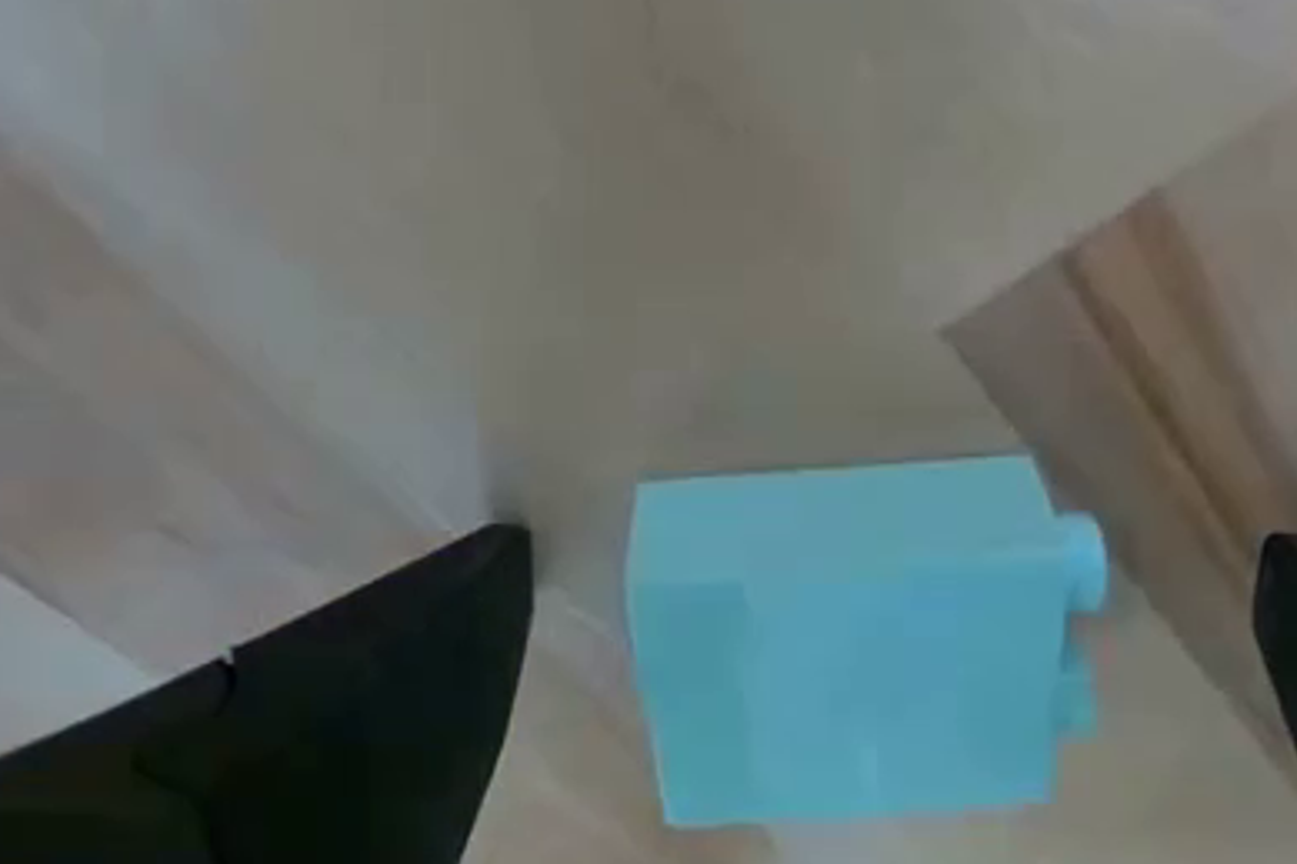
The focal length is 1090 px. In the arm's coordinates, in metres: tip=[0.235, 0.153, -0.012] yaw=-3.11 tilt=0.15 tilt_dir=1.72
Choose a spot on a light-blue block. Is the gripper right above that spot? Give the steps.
Light-blue block: at (858, 595)
Going straight down, the gripper lands at: (901, 572)
Error right in the picture ≈ -0.005 m
Error up in the picture ≈ 0.007 m (as if seen from straight overhead; perspective puts the point's pixel below the landing spot)
Picture right, in the arm's axes = (cos(yaw), sin(yaw)) = (cos(-3.11), sin(-3.11)) = (-1.000, -0.032)
Picture up, in the arm's axes = (-sin(yaw), cos(yaw)) = (0.032, -1.000)
Move = error right × picture right + error up × picture up = -0.005 × (-1.000, -0.032) + 0.007 × (0.032, -1.000) = (0.005, -0.007) m
Goal = tip + move = (0.235, 0.153) + (0.005, -0.007) = (0.240, 0.146) m
Distance to move = √(0.005² + (-0.007)²) = 0.009 m
Lined up (within 0.02 m)? 0.009 < 0.02, so yes
